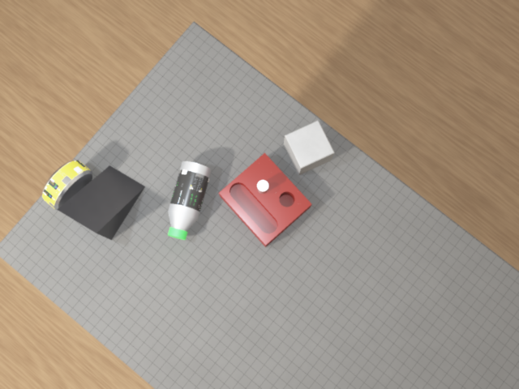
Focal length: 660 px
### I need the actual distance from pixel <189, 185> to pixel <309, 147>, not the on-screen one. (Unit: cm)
21 cm

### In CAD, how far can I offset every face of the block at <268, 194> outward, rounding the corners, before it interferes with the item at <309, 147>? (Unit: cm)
2 cm

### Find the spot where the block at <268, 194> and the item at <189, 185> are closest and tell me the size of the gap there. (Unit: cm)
2 cm

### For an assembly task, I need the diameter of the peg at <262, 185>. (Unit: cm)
2 cm

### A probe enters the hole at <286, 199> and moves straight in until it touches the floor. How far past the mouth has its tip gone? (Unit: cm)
3 cm

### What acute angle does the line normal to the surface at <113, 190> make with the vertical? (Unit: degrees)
44 degrees

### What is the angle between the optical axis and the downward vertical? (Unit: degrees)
10 degrees

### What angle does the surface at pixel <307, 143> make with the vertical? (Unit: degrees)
90 degrees

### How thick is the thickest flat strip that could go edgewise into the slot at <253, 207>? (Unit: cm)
3 cm

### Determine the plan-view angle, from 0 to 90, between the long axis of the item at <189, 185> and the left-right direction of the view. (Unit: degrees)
75 degrees

